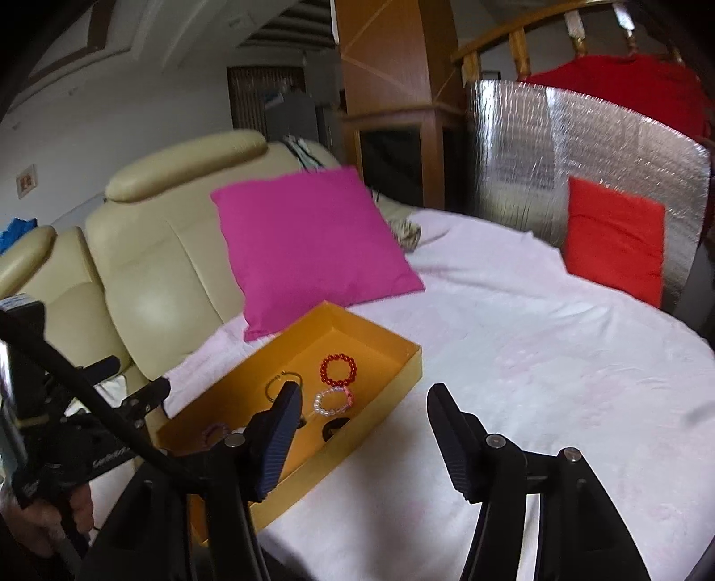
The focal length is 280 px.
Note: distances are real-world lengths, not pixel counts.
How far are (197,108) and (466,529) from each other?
4.653m

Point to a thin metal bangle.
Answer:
(279, 383)

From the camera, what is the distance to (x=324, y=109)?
3.736m

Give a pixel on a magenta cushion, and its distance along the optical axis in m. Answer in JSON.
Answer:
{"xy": [309, 246], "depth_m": 0.515}

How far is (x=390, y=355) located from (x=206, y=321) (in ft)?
1.272

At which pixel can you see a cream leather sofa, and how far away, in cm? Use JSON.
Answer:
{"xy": [148, 259], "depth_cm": 47.3}

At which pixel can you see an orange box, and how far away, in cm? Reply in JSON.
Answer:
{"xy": [402, 371], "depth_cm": 32.2}

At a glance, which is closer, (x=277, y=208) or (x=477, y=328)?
(x=477, y=328)

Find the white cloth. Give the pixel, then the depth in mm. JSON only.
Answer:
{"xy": [558, 357], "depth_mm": 370}

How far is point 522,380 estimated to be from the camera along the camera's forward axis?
1.162 ft

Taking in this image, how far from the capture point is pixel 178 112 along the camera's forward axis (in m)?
2.370

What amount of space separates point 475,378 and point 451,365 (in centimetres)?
4.3

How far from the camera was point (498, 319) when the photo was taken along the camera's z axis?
0.477 meters

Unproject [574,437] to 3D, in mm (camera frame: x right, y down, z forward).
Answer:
(281, 162, 256)

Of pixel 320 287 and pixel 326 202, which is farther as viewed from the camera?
pixel 326 202

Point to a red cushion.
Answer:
(612, 236)

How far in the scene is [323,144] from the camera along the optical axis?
3993mm

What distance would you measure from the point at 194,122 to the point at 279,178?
386.3 centimetres

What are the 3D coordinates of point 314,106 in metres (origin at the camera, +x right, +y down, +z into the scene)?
(-0.753, -3.360, 3.438)

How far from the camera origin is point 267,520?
0.773 feet

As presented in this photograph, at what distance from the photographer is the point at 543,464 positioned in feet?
0.215

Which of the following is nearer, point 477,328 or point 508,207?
point 477,328

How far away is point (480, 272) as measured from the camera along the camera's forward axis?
0.600m
